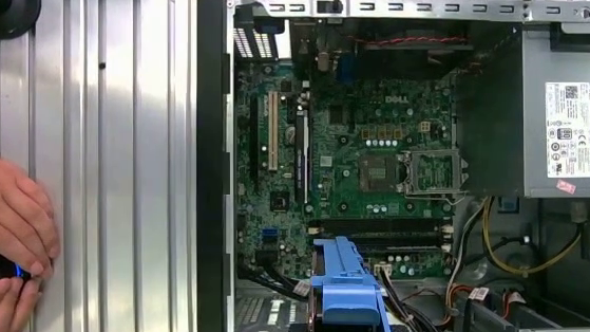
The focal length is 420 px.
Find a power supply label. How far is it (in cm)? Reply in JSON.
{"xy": [570, 100], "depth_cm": 33.9}
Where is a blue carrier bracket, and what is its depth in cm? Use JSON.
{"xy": [355, 331], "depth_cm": 13.0}
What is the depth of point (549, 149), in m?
0.339
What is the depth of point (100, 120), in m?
0.484
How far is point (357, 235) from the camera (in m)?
0.468
